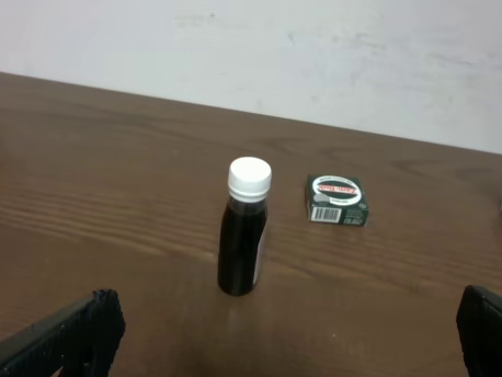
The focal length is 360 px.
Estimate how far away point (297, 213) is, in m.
0.398
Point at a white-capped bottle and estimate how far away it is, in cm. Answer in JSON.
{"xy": [244, 240], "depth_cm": 26.3}
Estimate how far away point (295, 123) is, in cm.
60.2
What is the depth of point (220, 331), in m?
0.264
